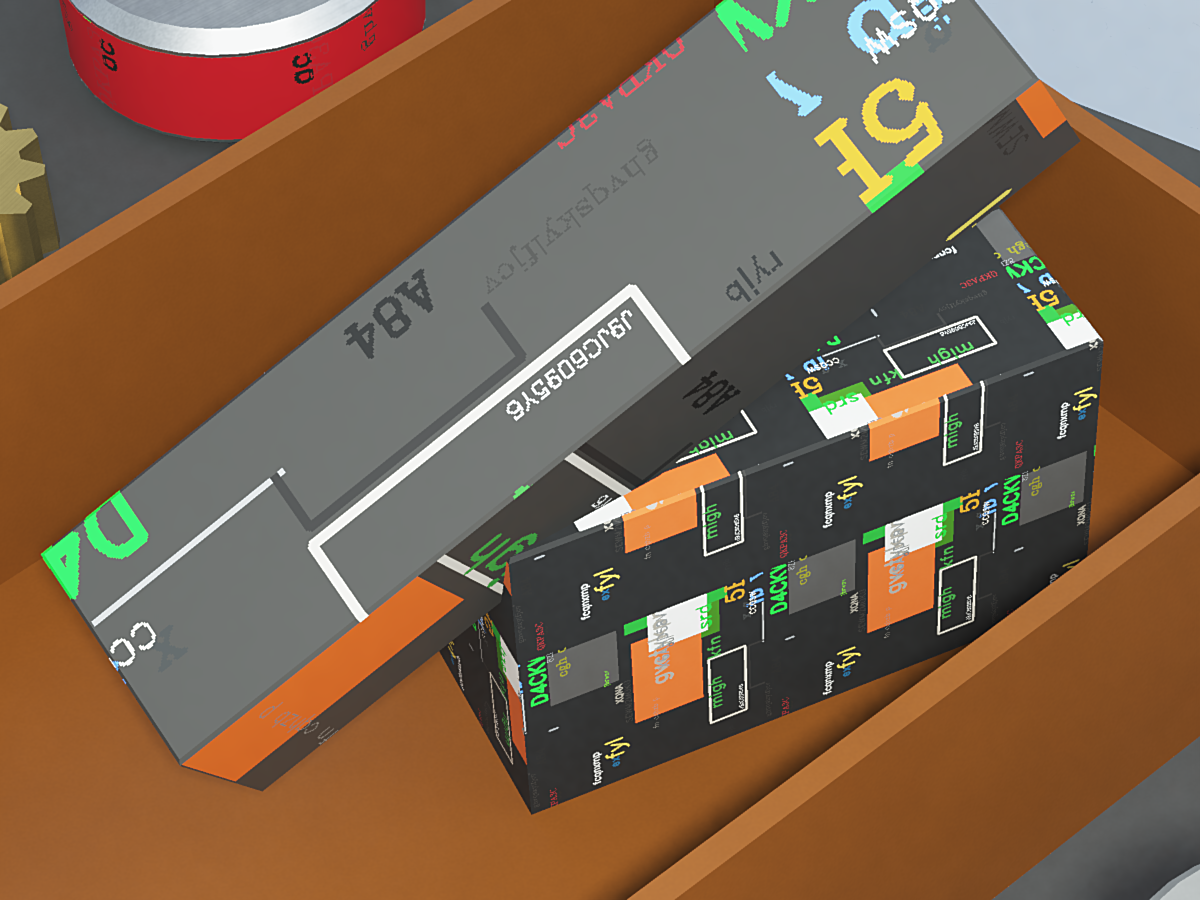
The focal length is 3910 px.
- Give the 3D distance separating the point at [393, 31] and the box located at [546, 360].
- About 229 mm.
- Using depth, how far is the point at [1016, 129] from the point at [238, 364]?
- About 207 mm.
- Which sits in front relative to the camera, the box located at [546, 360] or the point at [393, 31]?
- The box located at [546, 360].
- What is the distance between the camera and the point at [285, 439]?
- About 701 mm.
